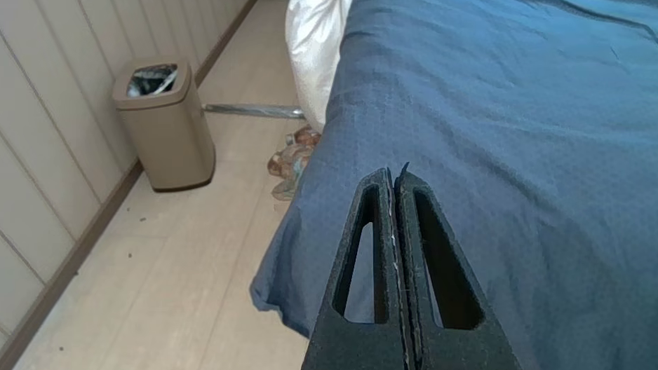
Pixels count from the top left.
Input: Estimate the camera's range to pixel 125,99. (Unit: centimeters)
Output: 116.9 centimeters
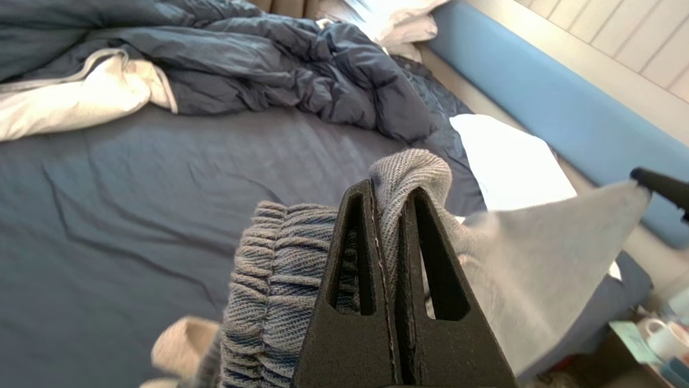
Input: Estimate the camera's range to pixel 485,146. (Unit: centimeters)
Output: 178.9 centimeters
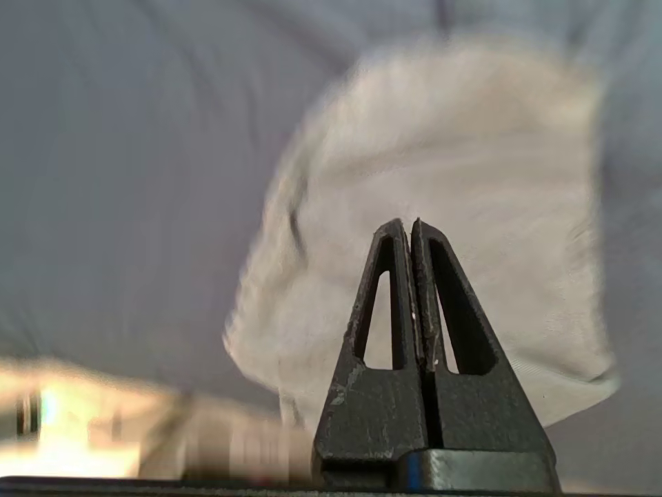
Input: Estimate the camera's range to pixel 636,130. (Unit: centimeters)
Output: 37.2 centimeters
